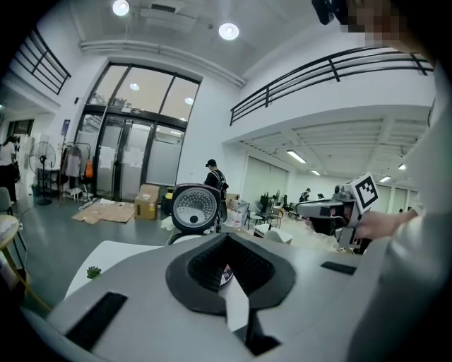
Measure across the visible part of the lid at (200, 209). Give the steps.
Actual size ≈ 25.5 cm
Endpoints: (171, 207), (219, 211)
Apparent size = √((219 - 171)² + (211 - 207)²) = 48 px
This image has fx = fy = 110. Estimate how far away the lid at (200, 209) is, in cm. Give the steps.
Distance = focal length · actual size / apparent size = 110 · 25.5 / 48 = 58.4 cm
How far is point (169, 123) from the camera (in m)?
2.724
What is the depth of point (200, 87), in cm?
282.4
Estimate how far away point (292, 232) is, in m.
3.170
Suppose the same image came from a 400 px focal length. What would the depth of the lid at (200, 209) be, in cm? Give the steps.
Distance = focal length · actual size / apparent size = 400 · 25.5 / 48 = 212.5 cm
